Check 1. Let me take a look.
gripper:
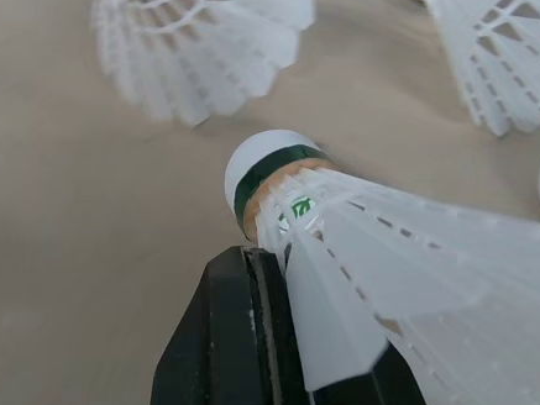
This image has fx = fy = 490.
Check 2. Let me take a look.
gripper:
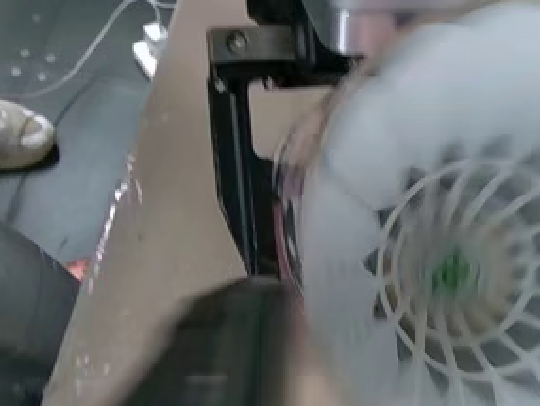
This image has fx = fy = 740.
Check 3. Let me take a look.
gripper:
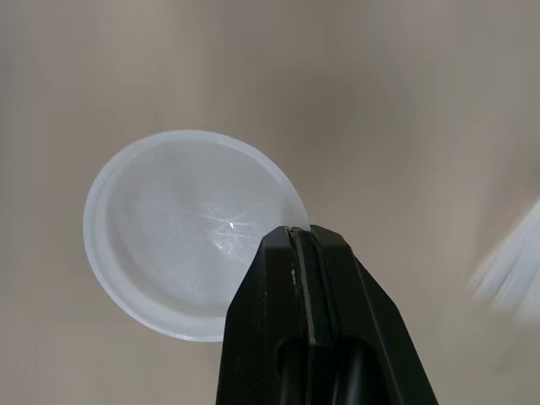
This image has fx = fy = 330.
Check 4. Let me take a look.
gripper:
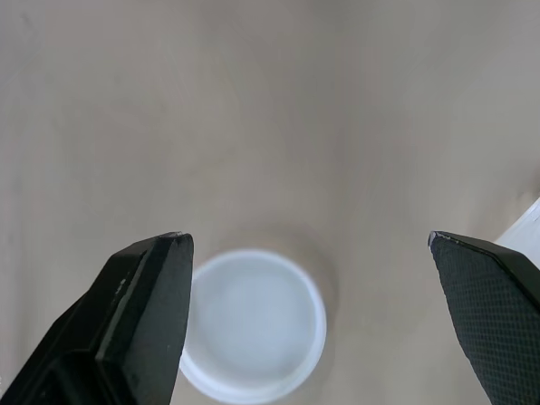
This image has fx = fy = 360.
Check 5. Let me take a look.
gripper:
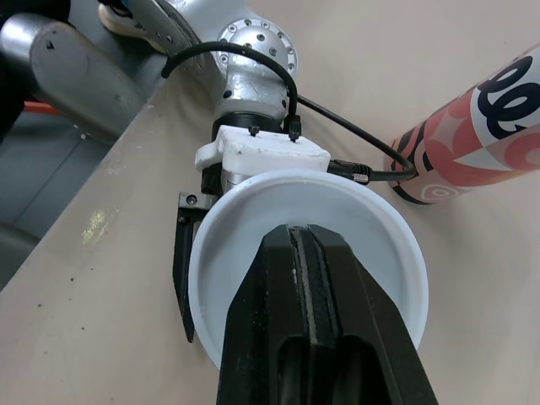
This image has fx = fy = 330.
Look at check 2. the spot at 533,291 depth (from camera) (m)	0.12
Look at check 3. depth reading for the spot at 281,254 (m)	0.07
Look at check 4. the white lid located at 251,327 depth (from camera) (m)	0.15
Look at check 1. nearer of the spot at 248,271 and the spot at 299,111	spot at 248,271
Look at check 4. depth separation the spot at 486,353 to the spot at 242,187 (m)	0.08
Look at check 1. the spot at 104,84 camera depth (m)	0.14
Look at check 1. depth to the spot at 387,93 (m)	0.15
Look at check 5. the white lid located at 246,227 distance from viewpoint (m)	0.10
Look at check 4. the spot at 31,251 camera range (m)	0.15
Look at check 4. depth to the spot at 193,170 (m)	0.15
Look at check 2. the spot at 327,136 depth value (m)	0.09
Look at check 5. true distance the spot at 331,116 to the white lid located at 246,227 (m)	0.18
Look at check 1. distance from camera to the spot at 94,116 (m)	0.13
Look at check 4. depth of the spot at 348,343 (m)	0.15
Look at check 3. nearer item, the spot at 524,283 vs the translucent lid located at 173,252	translucent lid located at 173,252
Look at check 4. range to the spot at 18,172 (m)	0.15
